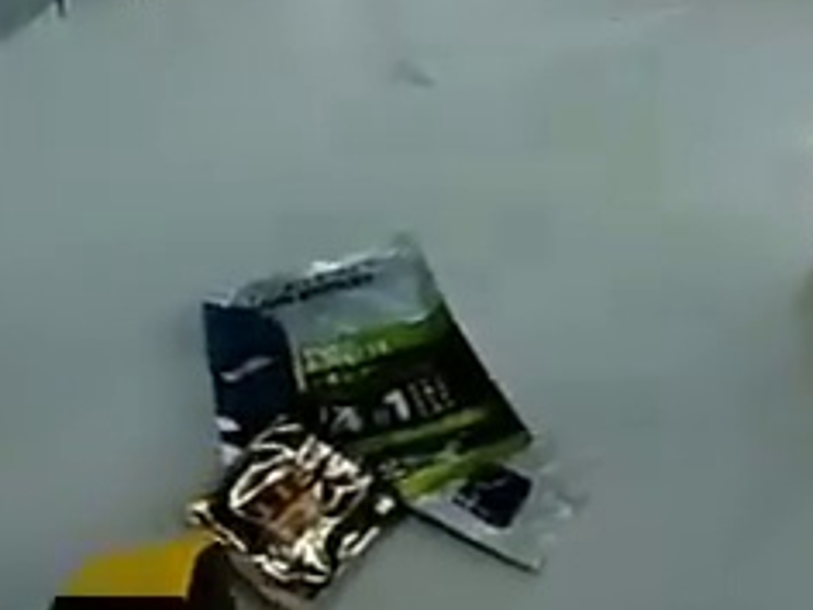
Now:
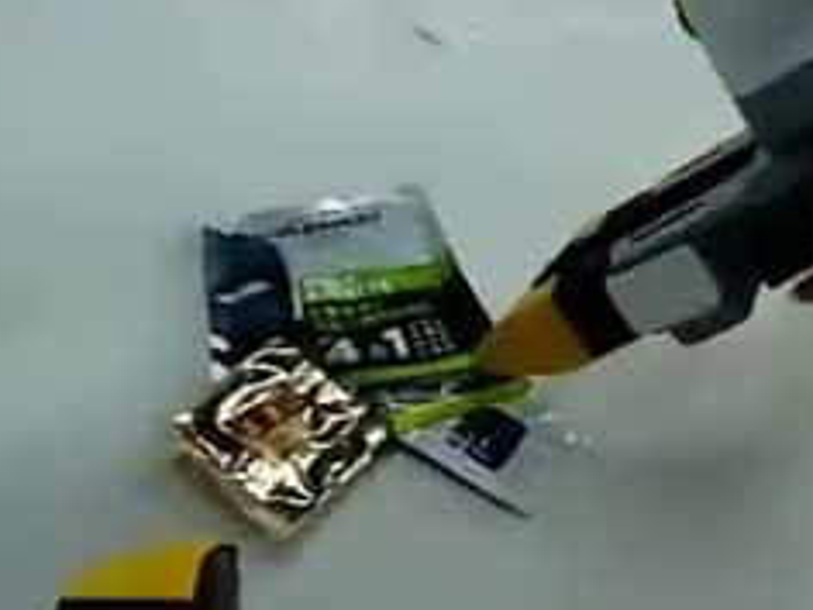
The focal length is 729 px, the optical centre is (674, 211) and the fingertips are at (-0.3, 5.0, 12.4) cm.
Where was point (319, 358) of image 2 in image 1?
[324, 430]
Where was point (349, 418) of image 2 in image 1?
[358, 489]
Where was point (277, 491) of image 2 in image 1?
[294, 569]
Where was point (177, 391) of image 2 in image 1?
[190, 478]
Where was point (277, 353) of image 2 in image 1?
[283, 430]
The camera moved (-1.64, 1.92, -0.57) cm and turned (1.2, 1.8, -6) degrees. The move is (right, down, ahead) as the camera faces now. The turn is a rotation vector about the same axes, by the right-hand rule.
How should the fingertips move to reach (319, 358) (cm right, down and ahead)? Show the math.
In image 1: (324, 430)
Lens distortion: too large to triangulate
Depth ≈ 25.1 cm
Right of the camera ≈ -13.6 cm
Down from the camera ≈ 5.6 cm
From the fingertips = (right, down, depth) - fingertips = (-13.6, 5.6, 25.1) - (-0.3, 5.0, 12.4) = (-13.3, 0.6, 12.7) cm
Between the fingers? no
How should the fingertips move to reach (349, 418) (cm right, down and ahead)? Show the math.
In image 1: (358, 489)
Lens distortion: too large to triangulate
Depth ≈ 22.8 cm
Right of the camera ≈ -11.3 cm
Down from the camera ≈ 7.2 cm
From the fingertips = (right, down, depth) - fingertips = (-11.3, 7.2, 22.8) - (-0.3, 5.0, 12.4) = (-11.0, 2.2, 10.4) cm
Between the fingers? no
